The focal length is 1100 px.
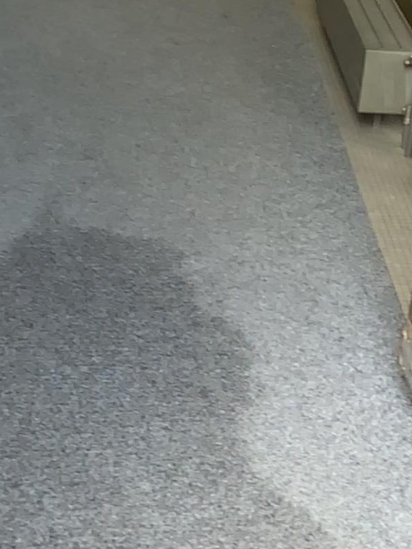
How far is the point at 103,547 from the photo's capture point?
6.58 ft

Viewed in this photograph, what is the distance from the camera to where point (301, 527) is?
206cm

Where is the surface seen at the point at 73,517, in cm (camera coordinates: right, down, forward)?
(-25, 46, 208)

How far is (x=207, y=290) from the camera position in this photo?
9.17 ft

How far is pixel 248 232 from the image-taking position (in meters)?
3.06

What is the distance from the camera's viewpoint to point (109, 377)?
2463mm

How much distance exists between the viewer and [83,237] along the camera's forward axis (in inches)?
118

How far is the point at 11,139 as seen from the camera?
3.52 m

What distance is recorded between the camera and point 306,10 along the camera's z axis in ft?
15.8

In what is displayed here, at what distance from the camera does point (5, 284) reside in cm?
278

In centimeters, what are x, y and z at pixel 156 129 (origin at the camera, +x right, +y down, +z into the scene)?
(-16, -47, 364)

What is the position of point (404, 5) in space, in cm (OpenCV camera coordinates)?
(72, -97, 397)
